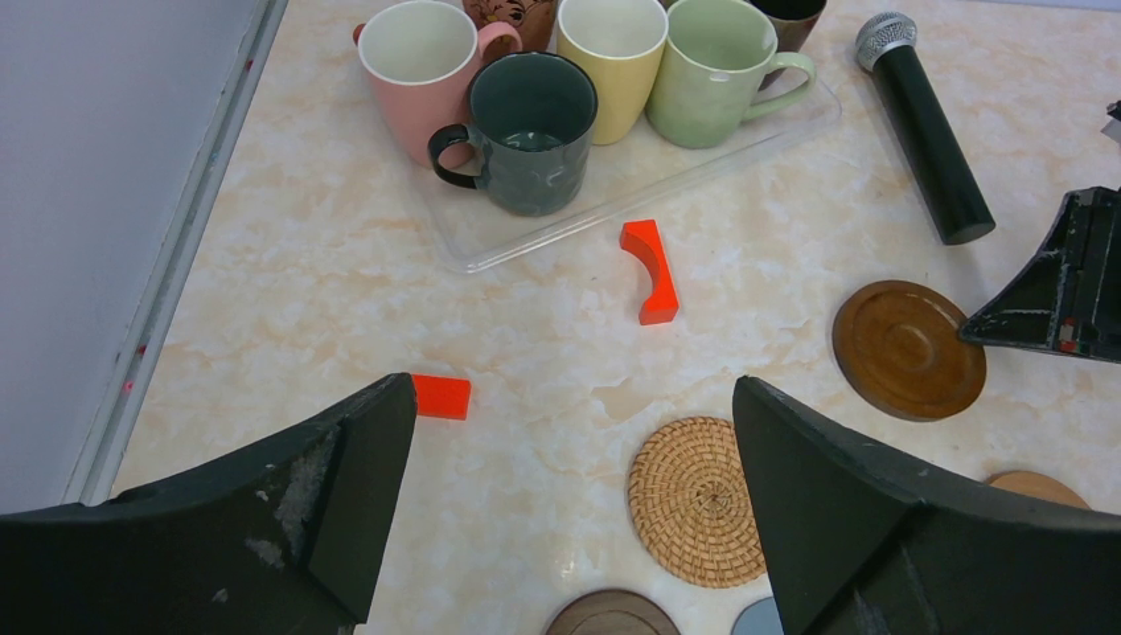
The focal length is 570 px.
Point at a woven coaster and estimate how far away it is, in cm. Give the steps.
Position in the image: (686, 486)
Endpoints: (671, 423), (709, 587)
Span in the image = √((709 − 671)² + (587 − 423)²) = 168 px
Actual span ≈ 10.3 cm
Distance = focal length × actual span ÷ span in the image = 570 × 10.3 ÷ 168 = 34.9 cm
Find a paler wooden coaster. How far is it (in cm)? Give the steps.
Position in the image: (912, 369)
Endpoints: (870, 284), (944, 417)
Span in the image = √((944 − 870)² + (417 − 284)²) = 152 px
Actual span ≈ 10.8 cm
Distance = focal length × actual span ÷ span in the image = 570 × 10.8 ÷ 152 = 40.5 cm
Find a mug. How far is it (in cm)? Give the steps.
Position in the image: (530, 93)
Endpoints: (490, 196), (555, 56)
Span in the image = √((555 − 490)² + (196 − 56)²) = 154 px
Actual span ≈ 11.1 cm
Distance = focal length × actual span ÷ span in the image = 570 × 11.1 ÷ 154 = 41.1 cm
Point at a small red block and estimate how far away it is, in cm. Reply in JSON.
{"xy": [442, 390], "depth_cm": 38.2}
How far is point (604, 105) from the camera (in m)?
0.440
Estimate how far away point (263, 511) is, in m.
0.078
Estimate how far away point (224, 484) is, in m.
0.077
